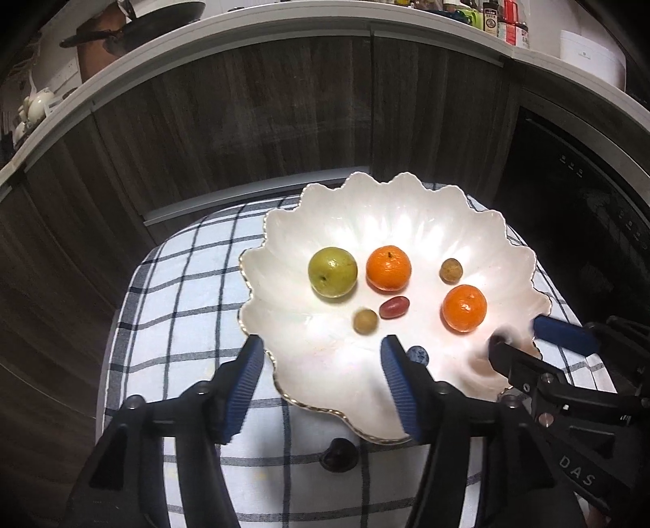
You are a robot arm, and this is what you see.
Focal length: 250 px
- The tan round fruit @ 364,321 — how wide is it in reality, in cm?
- approximately 2.3 cm
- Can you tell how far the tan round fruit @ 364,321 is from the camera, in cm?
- approximately 21.7 cm
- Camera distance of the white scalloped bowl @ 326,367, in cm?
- approximately 20.1 cm
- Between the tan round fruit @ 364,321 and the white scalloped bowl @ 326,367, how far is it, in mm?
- approximately 53 mm
